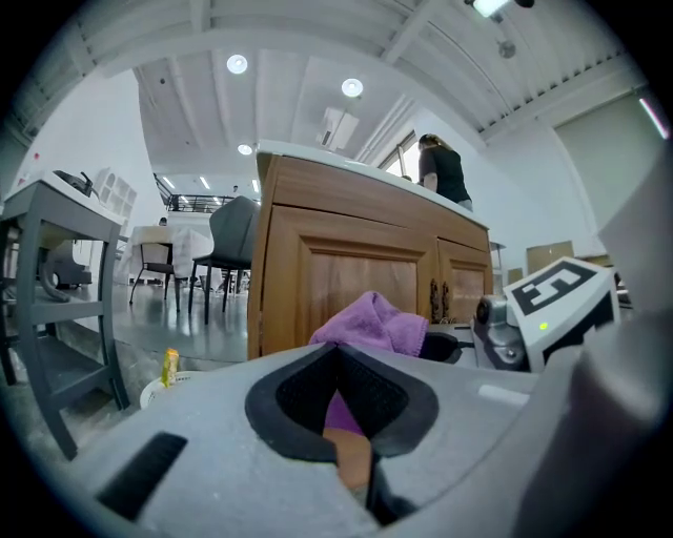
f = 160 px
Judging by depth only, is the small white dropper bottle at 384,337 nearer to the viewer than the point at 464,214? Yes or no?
I don't see a small white dropper bottle.
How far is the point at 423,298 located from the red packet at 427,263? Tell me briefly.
I can't see the red packet here.
Is the point at 347,212 less than 410 mm away from where the picture was taken? Yes or no?
Yes.
Tell me how far into the scene the cloth at 373,324 sits, measured from the camera. Tell me briefly.
121 mm from the camera.
